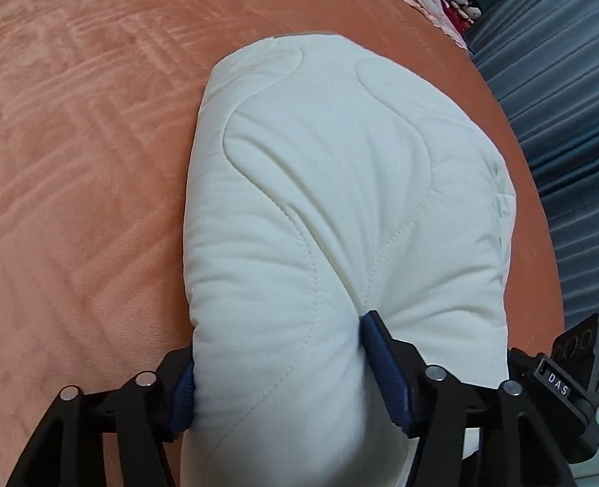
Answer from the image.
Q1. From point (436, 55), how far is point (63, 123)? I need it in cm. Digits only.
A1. 89.2

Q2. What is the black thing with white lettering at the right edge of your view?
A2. It appears to be a black part of the gripper hardware, marked with the letters DAS.

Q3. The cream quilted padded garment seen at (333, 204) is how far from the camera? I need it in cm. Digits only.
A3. 12.8

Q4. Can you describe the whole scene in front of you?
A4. A puffy, off-white padded item with curved stitching lies on a reddish-orange surface with a soft, fabric-like look. Black gripper fingers with dark blue pads reach in from the bottom of the view, with one pad pressing into the padded item. Blue-grey pleated or ridged material is visible at the upper right.

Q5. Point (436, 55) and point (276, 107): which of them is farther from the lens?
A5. point (436, 55)

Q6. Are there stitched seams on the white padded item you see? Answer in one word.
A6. Yes

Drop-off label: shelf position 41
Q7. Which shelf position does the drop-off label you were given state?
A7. Shelf position 41

